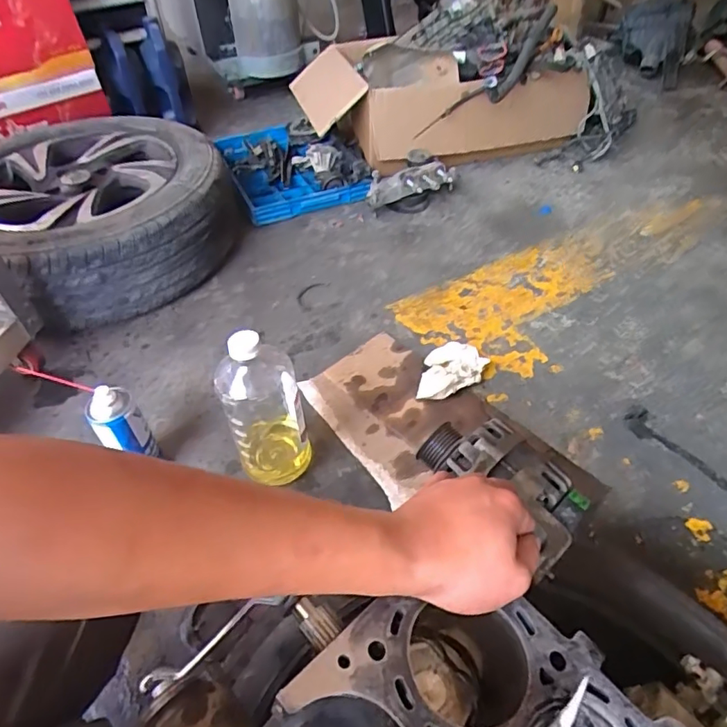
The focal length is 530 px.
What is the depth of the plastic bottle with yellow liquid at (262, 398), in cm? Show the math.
Edge pixels: (243, 329), (279, 486)
Actual size ≈ 23.4 cm
Size in the image = √((279 - 243)² + (486 - 329)²) = 161 px
Distance = focal length × actual size / size in the image = 530 × 23.4 / 161 = 77.0 cm
